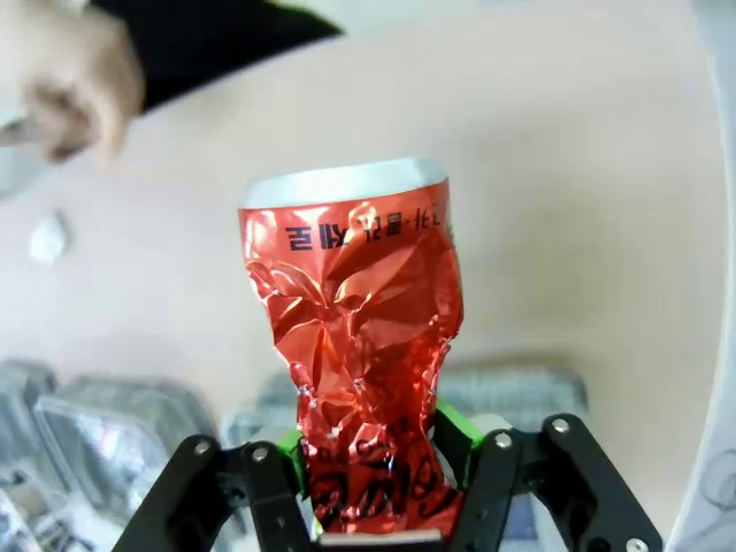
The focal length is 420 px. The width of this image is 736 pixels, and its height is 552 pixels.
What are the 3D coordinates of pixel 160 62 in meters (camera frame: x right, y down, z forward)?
(-0.196, -0.214, 0.332)

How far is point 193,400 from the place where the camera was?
0.411 metres

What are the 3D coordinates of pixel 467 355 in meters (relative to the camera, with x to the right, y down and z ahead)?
(0.076, 0.052, 0.303)

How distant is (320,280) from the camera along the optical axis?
0.095 meters

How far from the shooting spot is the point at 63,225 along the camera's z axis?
43.6 cm

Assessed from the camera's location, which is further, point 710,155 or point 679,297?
point 679,297

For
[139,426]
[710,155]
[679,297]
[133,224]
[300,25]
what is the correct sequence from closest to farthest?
1. [710,155]
2. [679,297]
3. [300,25]
4. [139,426]
5. [133,224]

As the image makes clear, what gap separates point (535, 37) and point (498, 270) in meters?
0.163

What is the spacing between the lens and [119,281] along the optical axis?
418 mm

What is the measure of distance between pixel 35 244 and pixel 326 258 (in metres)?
0.521

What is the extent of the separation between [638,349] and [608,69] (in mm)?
194

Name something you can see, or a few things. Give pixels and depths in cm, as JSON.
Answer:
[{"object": "can", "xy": [351, 334], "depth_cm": 9.8}]

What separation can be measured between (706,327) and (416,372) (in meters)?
0.267

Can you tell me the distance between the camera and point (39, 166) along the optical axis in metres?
0.437

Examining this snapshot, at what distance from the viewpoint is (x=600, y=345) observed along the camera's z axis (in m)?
0.266

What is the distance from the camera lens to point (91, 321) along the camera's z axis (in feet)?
1.512

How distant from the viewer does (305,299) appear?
9.9 cm

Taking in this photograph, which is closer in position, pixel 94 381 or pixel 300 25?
pixel 300 25
